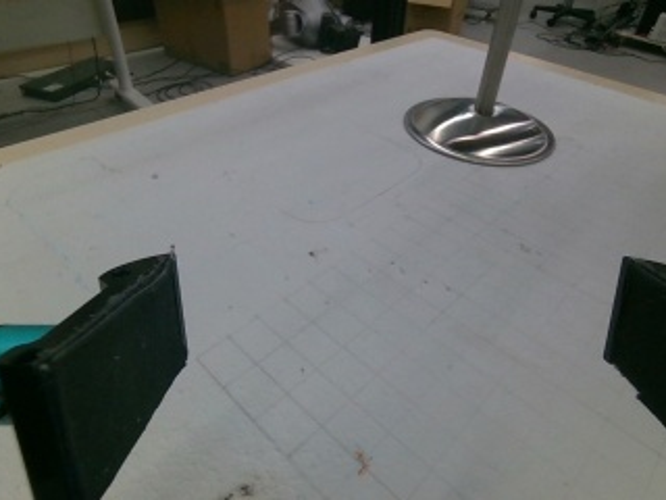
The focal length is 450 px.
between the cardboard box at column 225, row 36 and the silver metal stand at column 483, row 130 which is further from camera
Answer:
the cardboard box
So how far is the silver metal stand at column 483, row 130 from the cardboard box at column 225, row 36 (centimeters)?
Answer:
206.6 cm
